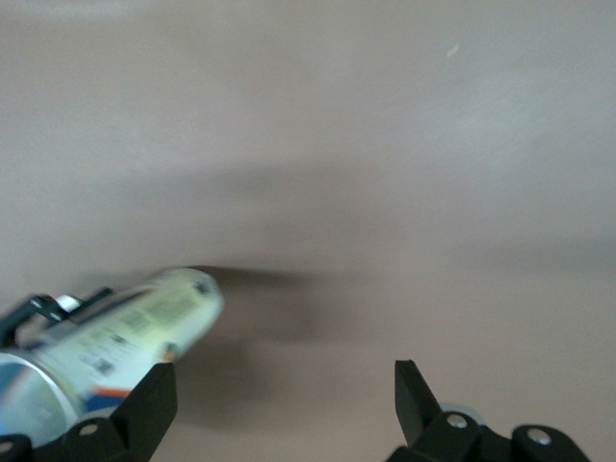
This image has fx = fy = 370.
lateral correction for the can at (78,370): left
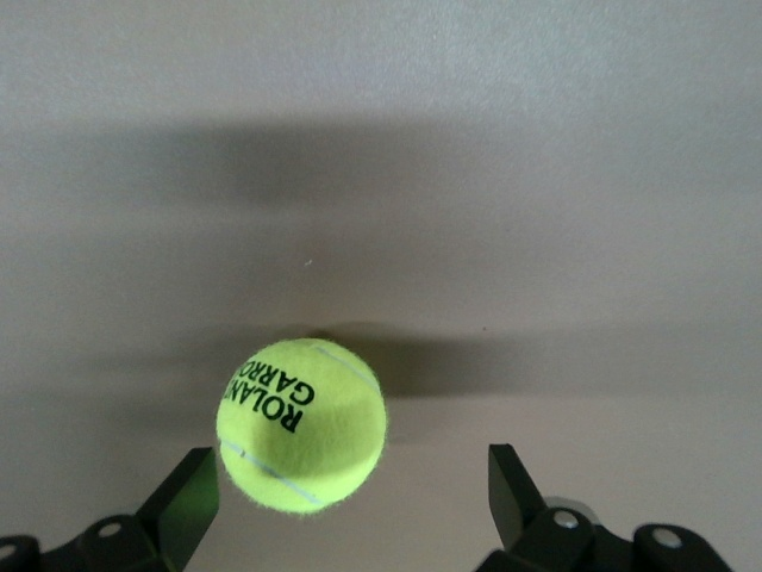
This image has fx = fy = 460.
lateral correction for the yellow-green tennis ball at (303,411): left
